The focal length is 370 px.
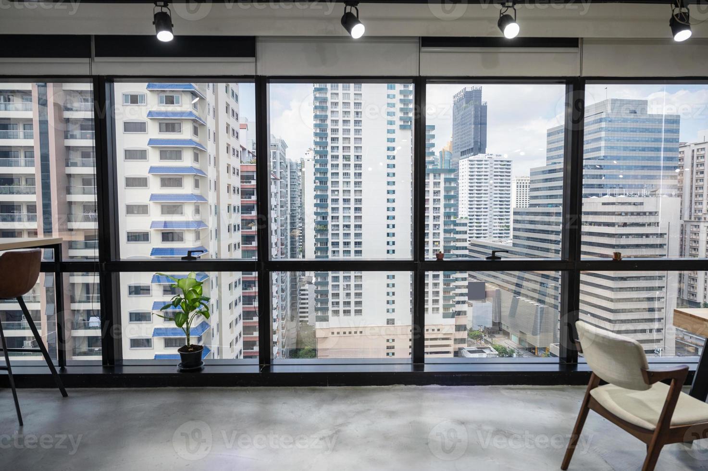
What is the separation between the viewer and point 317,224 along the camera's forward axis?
3244 millimetres

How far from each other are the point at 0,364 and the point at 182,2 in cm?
347

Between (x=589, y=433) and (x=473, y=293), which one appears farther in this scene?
(x=473, y=293)

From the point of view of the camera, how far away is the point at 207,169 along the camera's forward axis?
10.6 feet

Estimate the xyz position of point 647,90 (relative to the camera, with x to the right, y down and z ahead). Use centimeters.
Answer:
(259, -128, 323)

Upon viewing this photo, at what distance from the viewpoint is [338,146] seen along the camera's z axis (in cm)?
319

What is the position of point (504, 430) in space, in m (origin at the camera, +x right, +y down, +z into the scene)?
(1.02, 1.32, 2.47)

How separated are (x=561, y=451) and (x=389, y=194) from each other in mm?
2174

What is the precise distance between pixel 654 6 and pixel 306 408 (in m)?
4.26

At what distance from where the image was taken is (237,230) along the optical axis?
10.7ft

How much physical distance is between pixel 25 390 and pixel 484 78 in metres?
4.67

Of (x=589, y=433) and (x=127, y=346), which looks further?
(x=127, y=346)

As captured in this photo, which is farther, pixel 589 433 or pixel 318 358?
pixel 318 358

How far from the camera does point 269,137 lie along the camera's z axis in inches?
126

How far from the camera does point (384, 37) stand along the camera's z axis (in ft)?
10.1

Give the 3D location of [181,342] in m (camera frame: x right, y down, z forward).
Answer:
(-1.58, 0.98, 3.36)

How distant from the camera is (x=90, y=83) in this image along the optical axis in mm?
3129

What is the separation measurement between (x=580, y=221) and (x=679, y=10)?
170 centimetres

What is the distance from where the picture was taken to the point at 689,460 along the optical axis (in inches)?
85.0

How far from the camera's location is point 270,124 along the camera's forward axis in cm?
320

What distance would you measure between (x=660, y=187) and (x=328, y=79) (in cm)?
310
